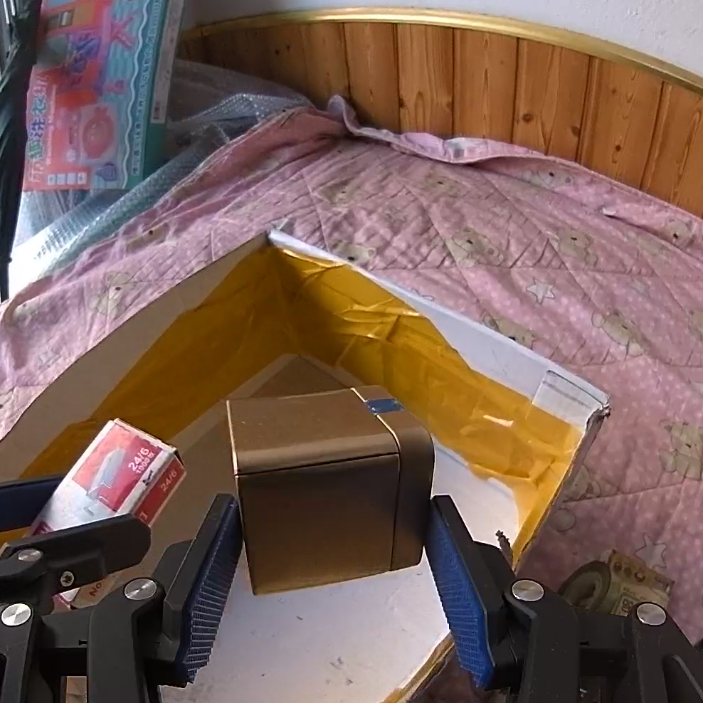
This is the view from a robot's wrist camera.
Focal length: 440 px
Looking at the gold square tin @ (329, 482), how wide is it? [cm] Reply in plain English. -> In reality, the gold square tin @ (329, 482) is 4.9 centimeters wide.
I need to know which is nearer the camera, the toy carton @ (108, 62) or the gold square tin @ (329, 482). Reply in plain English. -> Comparing the toy carton @ (108, 62) and the gold square tin @ (329, 482), the smaller distance from the camera belongs to the gold square tin.
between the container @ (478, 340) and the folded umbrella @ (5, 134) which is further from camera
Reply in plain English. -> Of the container @ (478, 340) and the folded umbrella @ (5, 134), the more distant from the viewpoint is the folded umbrella.
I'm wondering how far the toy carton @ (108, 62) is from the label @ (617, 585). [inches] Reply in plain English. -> The distance of the label @ (617, 585) from the toy carton @ (108, 62) is about 34.4 inches.
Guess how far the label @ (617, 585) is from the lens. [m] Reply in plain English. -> Relative to the camera, the label @ (617, 585) sits at a depth of 0.188 meters.
